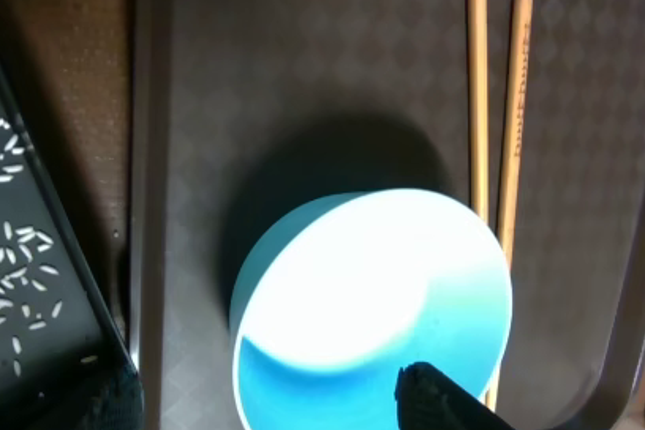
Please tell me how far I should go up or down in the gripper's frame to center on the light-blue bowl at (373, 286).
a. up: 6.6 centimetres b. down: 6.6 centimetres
b
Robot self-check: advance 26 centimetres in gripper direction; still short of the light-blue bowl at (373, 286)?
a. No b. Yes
a
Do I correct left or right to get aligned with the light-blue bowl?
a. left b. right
b
